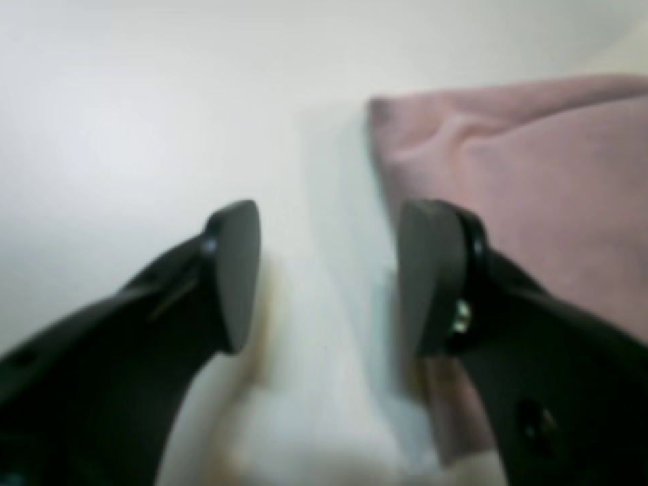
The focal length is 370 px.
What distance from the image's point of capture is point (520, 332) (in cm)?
7.1

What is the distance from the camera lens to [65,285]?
119mm

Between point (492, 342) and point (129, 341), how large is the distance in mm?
73

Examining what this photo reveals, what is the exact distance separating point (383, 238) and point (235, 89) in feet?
0.269

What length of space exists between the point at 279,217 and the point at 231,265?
0.051 metres

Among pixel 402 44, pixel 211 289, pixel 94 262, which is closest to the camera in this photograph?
pixel 211 289

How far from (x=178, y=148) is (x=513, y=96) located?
14.6 cm

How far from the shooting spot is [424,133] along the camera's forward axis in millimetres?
151

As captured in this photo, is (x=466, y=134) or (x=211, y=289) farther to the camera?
(x=466, y=134)

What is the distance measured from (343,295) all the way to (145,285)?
0.260ft

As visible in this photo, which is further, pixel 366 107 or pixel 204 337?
pixel 366 107

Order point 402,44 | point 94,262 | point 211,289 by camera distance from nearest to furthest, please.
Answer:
point 211,289
point 94,262
point 402,44

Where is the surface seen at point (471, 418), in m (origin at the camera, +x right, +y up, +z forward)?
(0.054, -0.065, 0.133)

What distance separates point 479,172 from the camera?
155mm

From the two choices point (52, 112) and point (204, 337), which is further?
point (52, 112)

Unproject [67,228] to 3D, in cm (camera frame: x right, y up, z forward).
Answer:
(-8.3, 0.5, 12.0)

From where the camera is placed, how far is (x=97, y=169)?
125 mm

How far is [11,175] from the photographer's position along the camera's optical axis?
0.390 feet

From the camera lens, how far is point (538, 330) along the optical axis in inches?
2.62

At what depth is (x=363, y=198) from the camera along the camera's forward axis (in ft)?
0.487

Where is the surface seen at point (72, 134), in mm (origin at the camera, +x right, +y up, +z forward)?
(-84, 36, 125)

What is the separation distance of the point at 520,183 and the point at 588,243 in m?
0.040

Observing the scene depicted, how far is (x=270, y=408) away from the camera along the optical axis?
0.423ft
